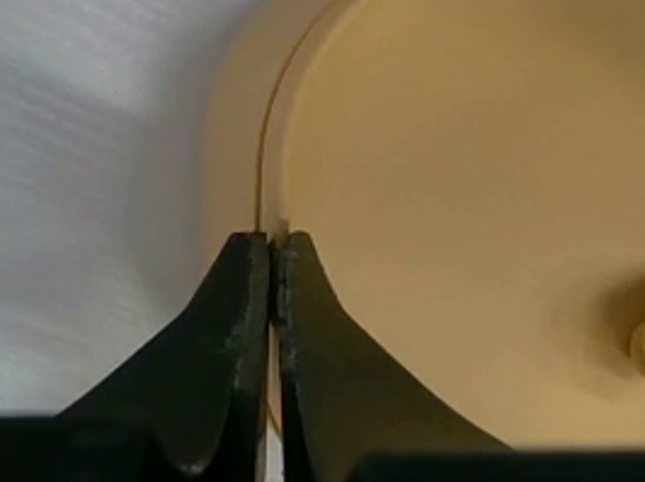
> At what distance from the camera does pixel [588, 279] appear?
17.8 cm
> What's the depth of pixel [469, 282] in this frame?
16.8 cm
> Estimate how far pixel [469, 282] lies from pixel [588, 279] in the physical scene.
2.5 cm
> For pixel [192, 56] and pixel [343, 233], which is farther from the camera?
Pixel [192, 56]
> What depth would a depth sensor at the camera report for pixel [520, 151]?
16.6 cm
> How distant is pixel [520, 151] from pixel [272, 23]?
5.2 cm
